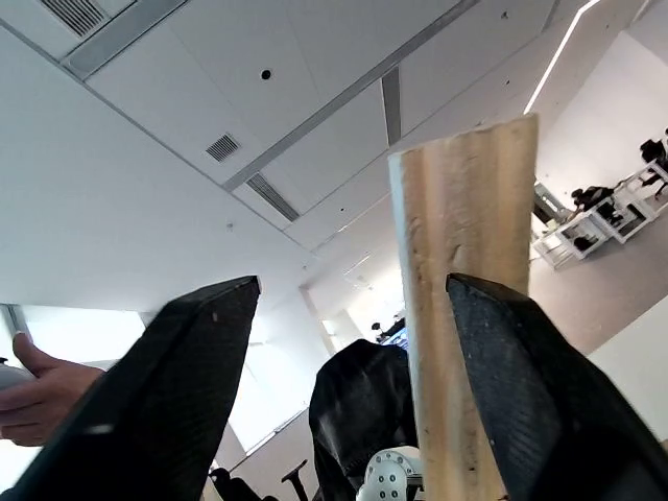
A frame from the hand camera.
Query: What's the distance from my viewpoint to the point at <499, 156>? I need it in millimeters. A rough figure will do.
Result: About 101 mm
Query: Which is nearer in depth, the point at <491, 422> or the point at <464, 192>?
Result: The point at <491, 422>
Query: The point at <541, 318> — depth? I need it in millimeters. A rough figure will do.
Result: About 65 mm
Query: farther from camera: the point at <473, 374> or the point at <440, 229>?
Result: The point at <440, 229>
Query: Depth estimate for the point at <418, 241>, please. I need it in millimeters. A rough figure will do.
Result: About 114 mm
